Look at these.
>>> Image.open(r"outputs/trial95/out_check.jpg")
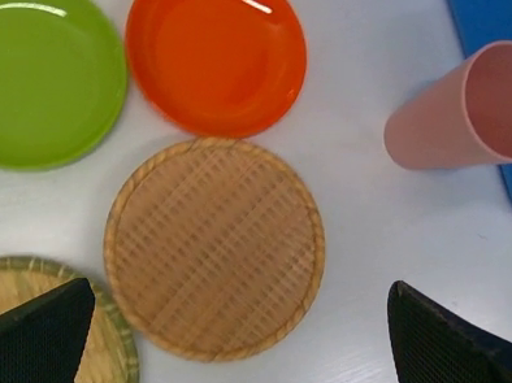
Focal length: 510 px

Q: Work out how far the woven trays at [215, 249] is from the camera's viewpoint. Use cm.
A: Depth: 40.9 cm.
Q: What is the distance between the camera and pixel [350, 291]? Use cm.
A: Pixel [350, 291] sits about 44.9 cm away.
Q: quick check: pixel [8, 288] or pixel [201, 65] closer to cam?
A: Going with pixel [8, 288].
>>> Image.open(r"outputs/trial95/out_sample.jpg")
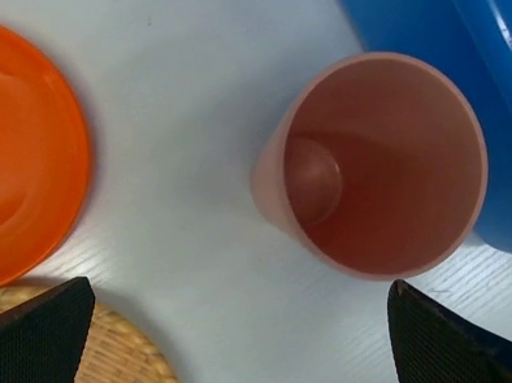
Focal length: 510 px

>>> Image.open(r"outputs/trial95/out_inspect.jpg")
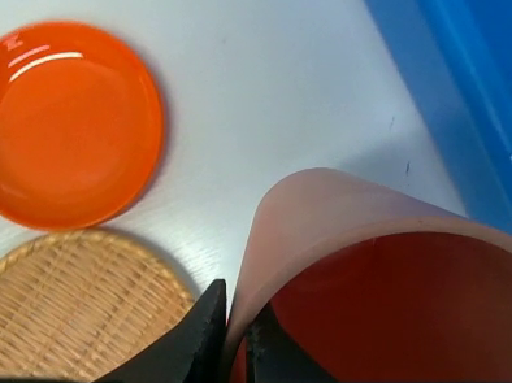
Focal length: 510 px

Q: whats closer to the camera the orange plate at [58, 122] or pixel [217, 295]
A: Pixel [217, 295] is nearer the lens.
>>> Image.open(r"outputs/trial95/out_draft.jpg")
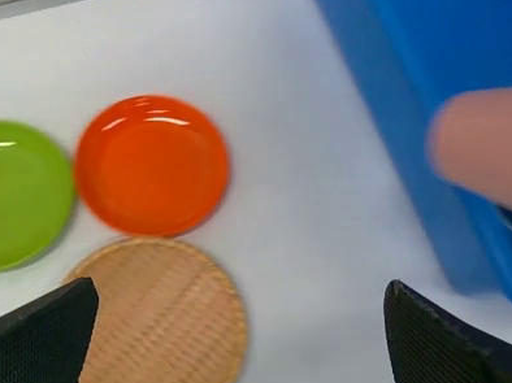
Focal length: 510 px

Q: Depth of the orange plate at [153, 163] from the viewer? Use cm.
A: The depth is 51.7 cm.
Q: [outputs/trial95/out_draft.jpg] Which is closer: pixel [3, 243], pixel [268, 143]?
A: Pixel [3, 243] is closer.
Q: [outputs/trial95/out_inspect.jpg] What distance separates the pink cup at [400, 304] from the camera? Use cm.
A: The depth is 19.3 cm.
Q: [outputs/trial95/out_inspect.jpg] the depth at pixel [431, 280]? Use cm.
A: 18.1 cm or so.
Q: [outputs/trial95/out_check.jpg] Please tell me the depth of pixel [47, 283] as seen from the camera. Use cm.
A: Around 36.7 cm.
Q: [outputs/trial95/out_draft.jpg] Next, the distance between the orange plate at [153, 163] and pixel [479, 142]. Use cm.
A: About 32.1 cm, straight-line.
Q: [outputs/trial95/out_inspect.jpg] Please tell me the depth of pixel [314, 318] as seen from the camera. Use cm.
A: Estimated at 20.9 cm.
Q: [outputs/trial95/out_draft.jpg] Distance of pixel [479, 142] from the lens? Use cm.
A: 29.0 cm from the camera.
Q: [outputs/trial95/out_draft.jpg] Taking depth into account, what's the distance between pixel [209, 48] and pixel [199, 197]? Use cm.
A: 17.6 cm
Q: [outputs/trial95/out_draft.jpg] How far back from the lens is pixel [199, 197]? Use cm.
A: It's about 50.7 cm away.
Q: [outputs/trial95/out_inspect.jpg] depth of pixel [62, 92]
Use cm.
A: Roughly 37.9 cm from the viewpoint.
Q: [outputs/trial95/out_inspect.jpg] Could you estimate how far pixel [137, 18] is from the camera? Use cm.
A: It's roughly 39.0 cm from the lens.
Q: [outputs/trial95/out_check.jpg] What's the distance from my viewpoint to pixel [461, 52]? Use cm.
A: 51.1 cm from the camera.
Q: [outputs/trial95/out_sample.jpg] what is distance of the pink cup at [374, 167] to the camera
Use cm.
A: Roughly 27.9 cm.
